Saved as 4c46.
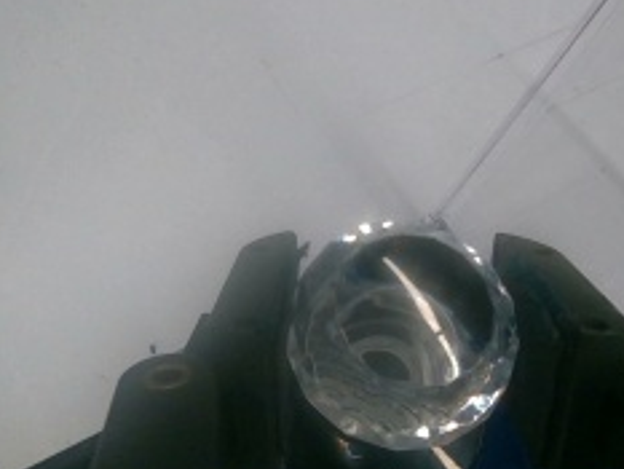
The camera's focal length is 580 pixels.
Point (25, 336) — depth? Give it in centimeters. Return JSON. {"estimate_cm": 16}
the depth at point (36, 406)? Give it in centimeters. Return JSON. {"estimate_cm": 15}
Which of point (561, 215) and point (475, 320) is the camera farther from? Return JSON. {"estimate": "point (561, 215)"}
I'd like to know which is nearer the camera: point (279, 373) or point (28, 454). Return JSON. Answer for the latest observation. {"estimate": "point (279, 373)"}
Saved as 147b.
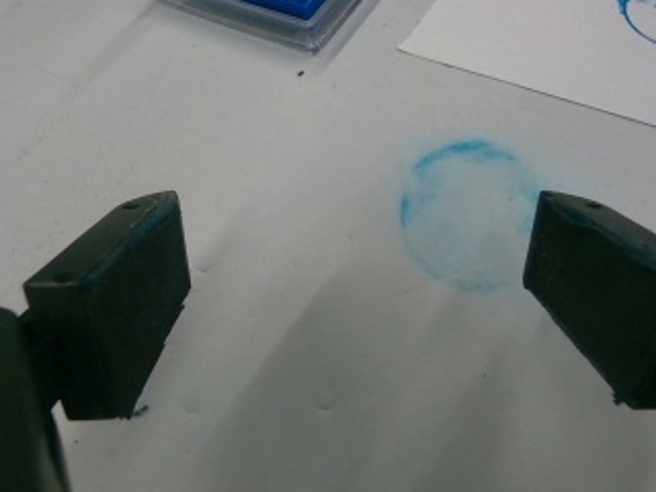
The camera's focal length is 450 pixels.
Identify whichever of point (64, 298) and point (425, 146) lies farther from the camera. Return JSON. {"estimate": "point (425, 146)"}
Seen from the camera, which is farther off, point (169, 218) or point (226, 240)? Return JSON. {"estimate": "point (226, 240)"}
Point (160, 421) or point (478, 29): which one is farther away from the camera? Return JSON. {"estimate": "point (478, 29)"}
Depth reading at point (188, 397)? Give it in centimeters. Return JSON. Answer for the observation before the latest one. {"estimate_cm": 7}
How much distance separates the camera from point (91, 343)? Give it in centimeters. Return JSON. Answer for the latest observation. {"estimate_cm": 7}
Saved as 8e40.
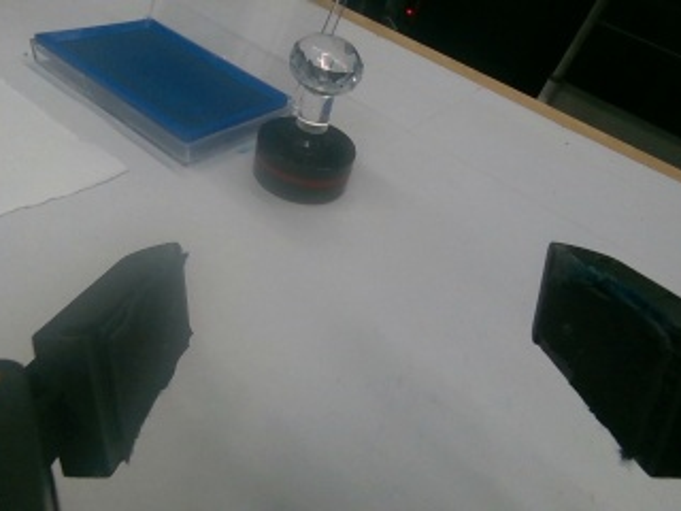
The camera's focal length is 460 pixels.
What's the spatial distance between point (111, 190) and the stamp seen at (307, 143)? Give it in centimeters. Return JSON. {"estimate_cm": 10}
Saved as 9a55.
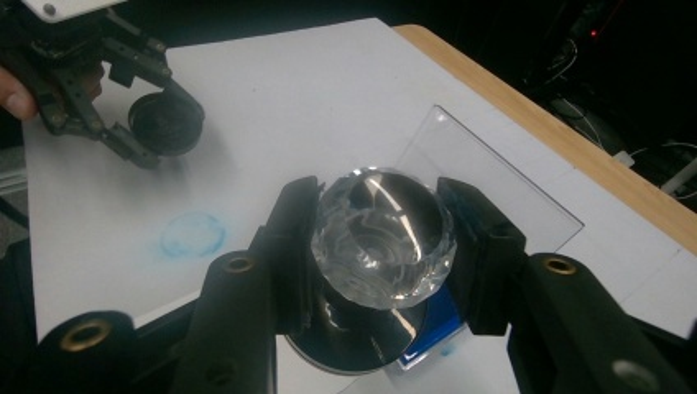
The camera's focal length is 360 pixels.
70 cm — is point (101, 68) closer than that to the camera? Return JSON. {"estimate": true}
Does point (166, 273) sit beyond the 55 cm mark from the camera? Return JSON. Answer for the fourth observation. {"estimate": false}
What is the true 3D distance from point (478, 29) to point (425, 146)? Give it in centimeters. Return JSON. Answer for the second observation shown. {"estimate_cm": 5}
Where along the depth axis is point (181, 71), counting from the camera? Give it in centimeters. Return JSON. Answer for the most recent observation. {"estimate_cm": 43}
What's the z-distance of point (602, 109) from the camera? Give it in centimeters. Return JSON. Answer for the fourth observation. {"estimate_cm": 170}
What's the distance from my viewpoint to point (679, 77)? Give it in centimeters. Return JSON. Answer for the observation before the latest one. {"estimate_cm": 137}
